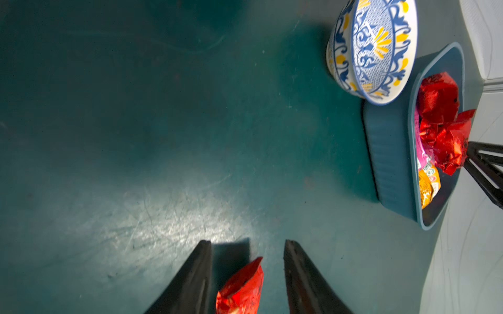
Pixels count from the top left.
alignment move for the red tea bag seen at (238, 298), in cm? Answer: left by 1, then down by 9
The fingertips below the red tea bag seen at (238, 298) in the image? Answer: no
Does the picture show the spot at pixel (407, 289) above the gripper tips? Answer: no
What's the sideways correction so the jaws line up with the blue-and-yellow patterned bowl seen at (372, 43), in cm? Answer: right by 14
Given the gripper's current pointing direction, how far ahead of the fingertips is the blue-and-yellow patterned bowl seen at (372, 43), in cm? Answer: 18
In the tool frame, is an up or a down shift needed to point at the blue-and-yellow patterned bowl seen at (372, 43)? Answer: up
